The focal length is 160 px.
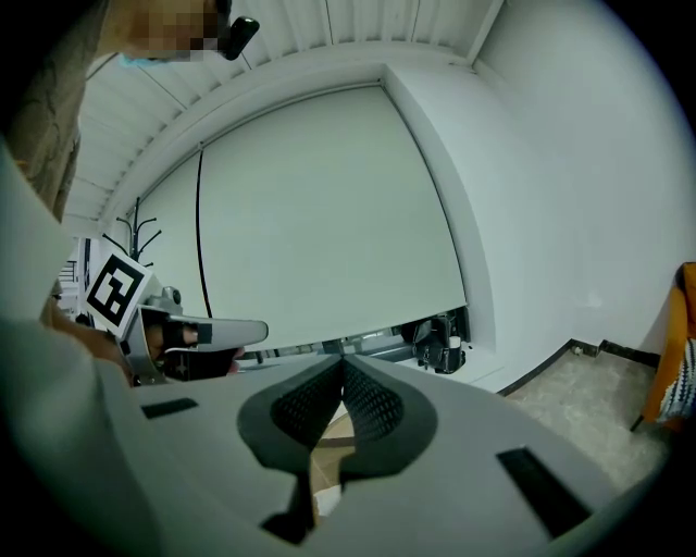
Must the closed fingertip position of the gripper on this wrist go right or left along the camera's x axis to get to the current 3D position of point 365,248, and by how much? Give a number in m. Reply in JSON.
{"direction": "right", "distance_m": 0.117}

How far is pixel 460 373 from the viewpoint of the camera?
0.702 metres

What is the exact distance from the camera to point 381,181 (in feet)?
3.003

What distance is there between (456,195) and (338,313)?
0.949 meters

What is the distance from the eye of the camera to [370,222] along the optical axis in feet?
3.011

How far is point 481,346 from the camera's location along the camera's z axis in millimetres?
802

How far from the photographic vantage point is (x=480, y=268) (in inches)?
28.96

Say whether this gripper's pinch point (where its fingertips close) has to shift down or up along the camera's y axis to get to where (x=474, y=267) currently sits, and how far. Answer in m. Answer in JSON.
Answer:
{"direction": "up", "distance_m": 0.106}

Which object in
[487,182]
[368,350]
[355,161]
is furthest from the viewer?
[368,350]

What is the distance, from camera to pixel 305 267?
940 millimetres

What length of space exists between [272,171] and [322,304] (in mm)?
955

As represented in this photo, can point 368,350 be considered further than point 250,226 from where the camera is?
Yes

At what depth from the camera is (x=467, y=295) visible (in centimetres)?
89.0

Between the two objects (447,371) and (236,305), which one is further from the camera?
(236,305)

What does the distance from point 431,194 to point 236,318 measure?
149.6cm

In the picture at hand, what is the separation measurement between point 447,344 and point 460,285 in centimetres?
36.9

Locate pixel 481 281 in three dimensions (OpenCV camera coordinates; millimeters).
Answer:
(730, 25, 747)

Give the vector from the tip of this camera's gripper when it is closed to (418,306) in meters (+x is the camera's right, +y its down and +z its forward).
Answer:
(0.420, 0.118, 0.791)

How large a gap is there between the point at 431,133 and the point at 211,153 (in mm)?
1748

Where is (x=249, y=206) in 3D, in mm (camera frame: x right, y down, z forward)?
(-653, -476, 969)

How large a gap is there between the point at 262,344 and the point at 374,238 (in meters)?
0.959

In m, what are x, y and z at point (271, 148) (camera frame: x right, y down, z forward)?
(-0.550, -0.941, 0.965)

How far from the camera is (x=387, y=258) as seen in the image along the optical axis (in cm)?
91.1

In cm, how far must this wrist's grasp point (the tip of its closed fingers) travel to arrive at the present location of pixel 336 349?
98.1

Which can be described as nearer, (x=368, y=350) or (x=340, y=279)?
(x=340, y=279)

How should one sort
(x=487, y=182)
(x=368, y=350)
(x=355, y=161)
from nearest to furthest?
1. (x=487, y=182)
2. (x=355, y=161)
3. (x=368, y=350)

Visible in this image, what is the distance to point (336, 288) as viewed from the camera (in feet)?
3.042
